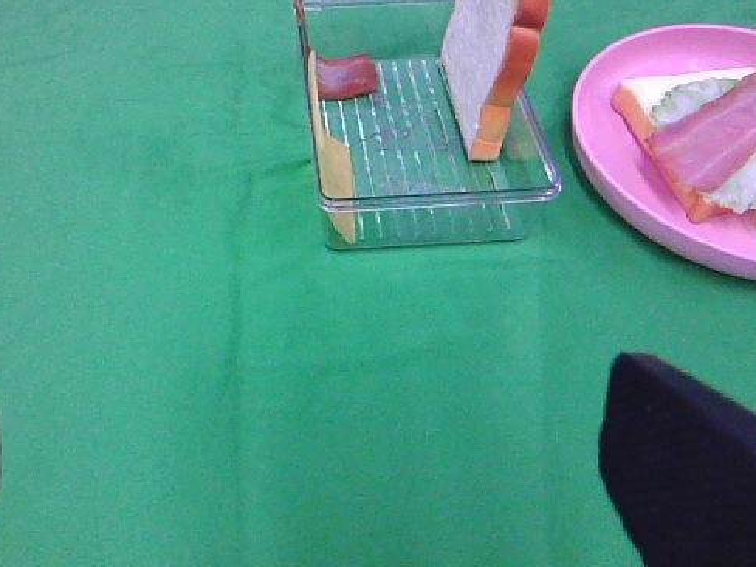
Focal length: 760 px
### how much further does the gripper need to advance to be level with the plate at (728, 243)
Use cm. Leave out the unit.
29.9

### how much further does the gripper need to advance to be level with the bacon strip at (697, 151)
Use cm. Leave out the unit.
33.3

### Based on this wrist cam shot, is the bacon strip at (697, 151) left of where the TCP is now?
no

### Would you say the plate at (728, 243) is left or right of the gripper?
right

